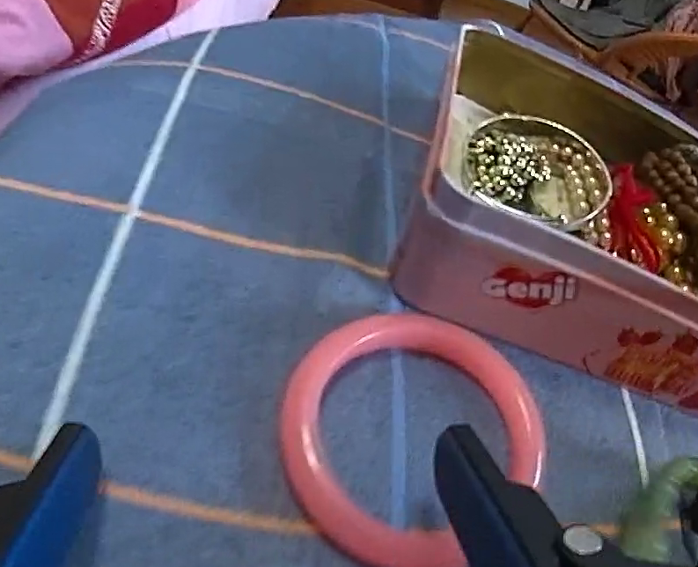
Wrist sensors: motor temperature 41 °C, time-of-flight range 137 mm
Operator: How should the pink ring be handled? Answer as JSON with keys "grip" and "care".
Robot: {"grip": "pinch one side of the ring", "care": "use gentle force and avoid dropping it"}
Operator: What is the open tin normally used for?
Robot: Storing small items
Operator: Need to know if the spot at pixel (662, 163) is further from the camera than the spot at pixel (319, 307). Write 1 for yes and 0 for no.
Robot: 1
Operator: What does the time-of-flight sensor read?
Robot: 137 mm
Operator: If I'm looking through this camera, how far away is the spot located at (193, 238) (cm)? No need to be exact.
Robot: 16 cm
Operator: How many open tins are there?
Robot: One
